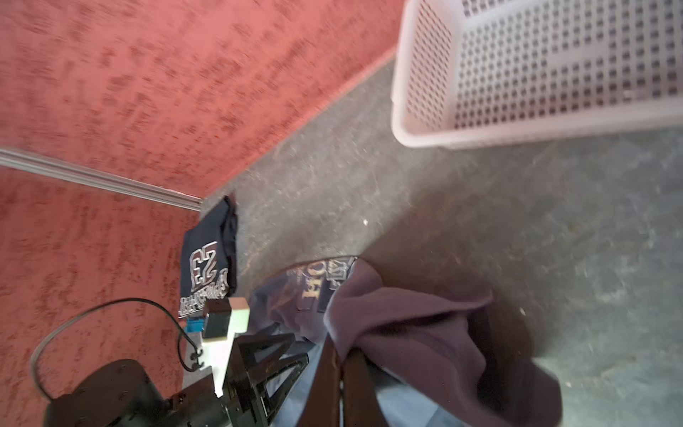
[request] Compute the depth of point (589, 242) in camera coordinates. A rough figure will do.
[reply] 24 cm.
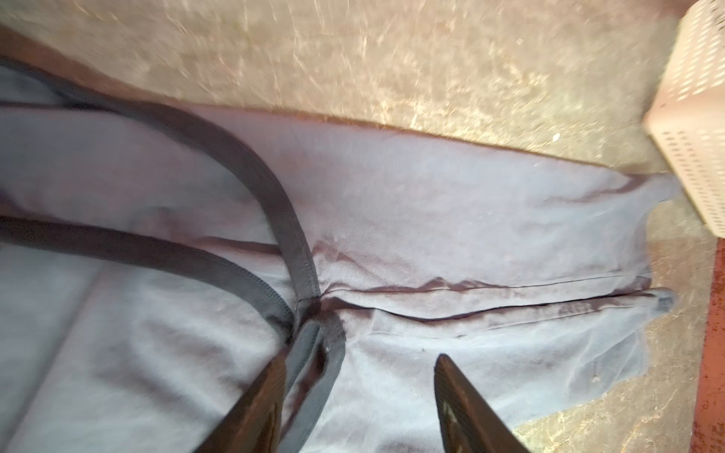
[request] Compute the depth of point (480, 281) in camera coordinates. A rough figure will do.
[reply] 23 cm.
